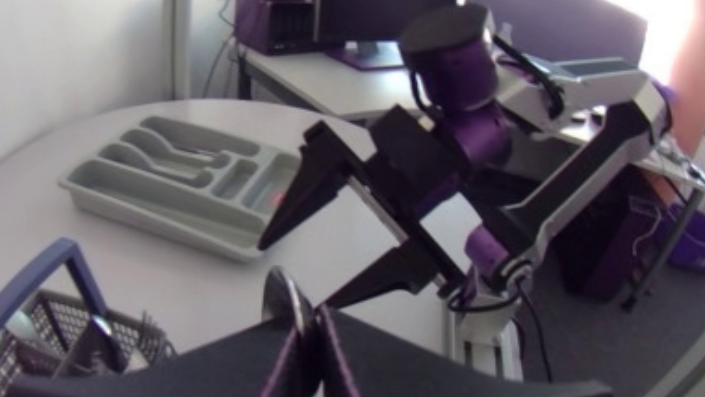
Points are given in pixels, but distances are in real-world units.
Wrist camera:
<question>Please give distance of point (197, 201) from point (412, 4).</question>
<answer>1.165 m</answer>
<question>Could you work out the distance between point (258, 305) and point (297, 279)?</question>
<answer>0.071 m</answer>
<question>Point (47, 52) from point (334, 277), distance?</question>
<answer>0.814 m</answer>
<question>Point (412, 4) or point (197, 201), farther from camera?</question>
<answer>Point (412, 4)</answer>
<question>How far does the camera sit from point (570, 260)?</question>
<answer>1.789 m</answer>
